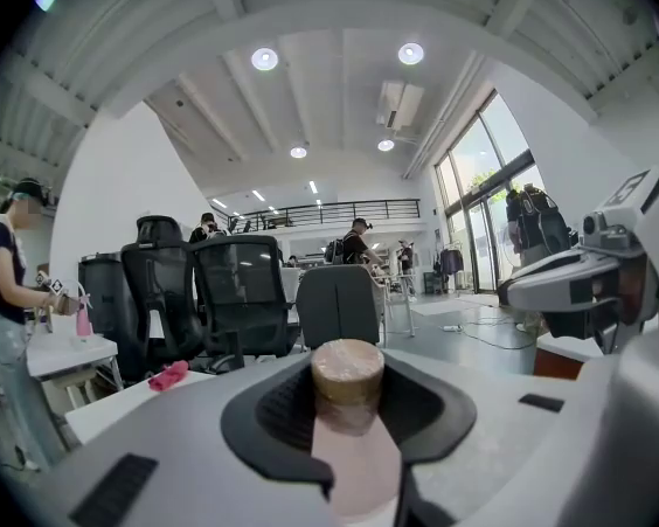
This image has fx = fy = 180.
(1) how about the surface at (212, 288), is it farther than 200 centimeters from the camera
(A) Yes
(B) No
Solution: (B) No
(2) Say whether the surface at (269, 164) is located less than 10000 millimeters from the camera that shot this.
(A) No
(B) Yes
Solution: (B) Yes
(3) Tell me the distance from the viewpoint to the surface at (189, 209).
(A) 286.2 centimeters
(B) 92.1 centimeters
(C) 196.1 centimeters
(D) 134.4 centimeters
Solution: (A) 286.2 centimeters
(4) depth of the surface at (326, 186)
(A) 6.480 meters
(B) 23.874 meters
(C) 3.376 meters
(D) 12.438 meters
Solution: (A) 6.480 meters
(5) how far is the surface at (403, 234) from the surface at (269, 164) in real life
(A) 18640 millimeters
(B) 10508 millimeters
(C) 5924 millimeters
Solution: (C) 5924 millimeters
